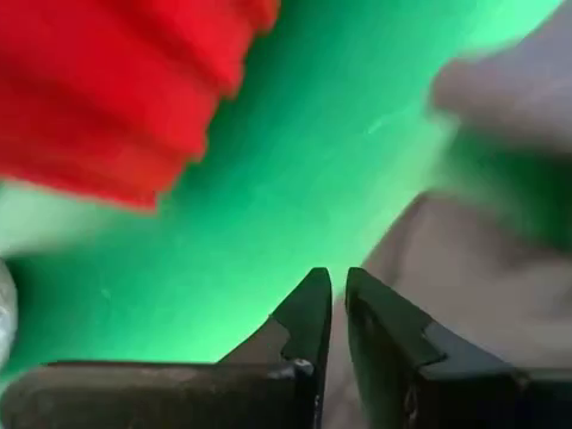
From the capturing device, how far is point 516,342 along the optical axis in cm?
13.5

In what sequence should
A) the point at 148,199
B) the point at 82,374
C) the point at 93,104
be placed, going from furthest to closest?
1. the point at 148,199
2. the point at 93,104
3. the point at 82,374

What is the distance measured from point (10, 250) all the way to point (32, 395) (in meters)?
0.24

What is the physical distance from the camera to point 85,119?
115 millimetres

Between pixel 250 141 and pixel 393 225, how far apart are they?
0.256 ft

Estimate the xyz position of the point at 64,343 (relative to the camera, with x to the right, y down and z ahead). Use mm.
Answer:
(-114, 67, 198)

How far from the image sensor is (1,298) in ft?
0.66

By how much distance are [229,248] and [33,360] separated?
127mm

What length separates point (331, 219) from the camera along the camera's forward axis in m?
0.16

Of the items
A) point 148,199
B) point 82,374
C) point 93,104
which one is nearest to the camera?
point 82,374

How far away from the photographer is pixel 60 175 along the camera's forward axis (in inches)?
4.74

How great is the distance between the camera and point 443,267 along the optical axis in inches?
5.65

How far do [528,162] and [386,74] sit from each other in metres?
0.07

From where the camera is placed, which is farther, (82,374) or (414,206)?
(414,206)

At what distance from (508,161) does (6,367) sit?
268 mm

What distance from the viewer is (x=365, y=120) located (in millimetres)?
165

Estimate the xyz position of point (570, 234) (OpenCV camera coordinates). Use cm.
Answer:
(9.8, 0.7, 13.1)

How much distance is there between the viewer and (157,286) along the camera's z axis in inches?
7.38

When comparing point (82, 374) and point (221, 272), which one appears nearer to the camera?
point (82, 374)

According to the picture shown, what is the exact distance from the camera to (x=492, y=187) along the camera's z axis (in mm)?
142

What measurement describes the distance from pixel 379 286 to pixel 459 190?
0.08 metres

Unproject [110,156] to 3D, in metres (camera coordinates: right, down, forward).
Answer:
(-0.059, -0.019, 0.129)
